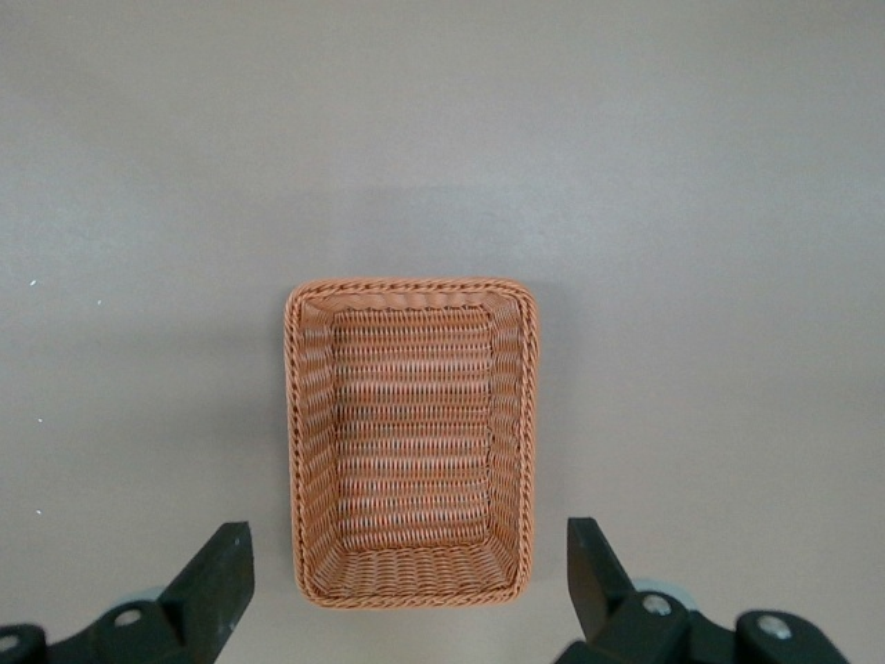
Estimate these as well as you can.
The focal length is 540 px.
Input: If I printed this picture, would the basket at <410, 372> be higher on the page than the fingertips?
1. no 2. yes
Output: 2
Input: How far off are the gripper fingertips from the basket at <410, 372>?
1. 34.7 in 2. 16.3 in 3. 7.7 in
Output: 2
